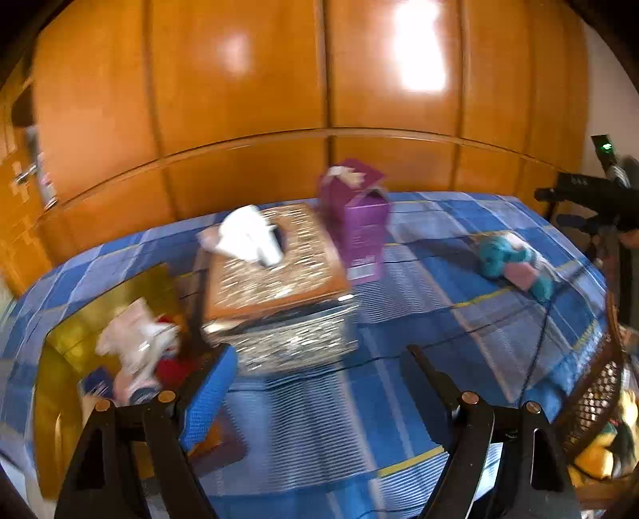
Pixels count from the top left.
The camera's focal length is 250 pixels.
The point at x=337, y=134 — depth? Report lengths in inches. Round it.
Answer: About 19in.
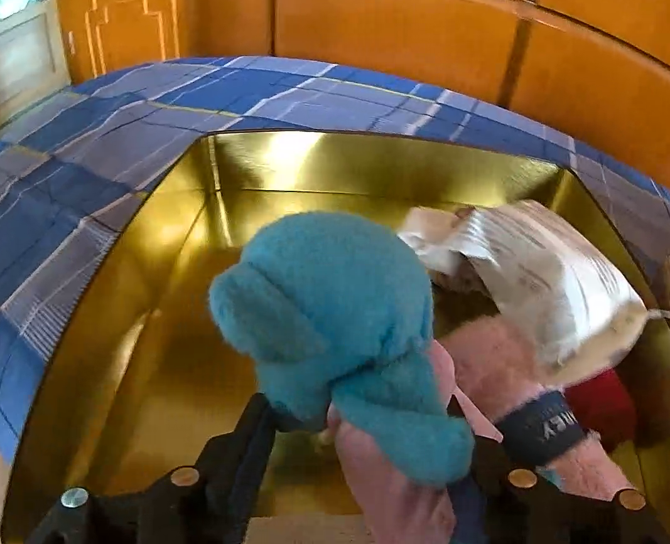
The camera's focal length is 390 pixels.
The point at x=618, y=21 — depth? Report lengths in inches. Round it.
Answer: About 12in.
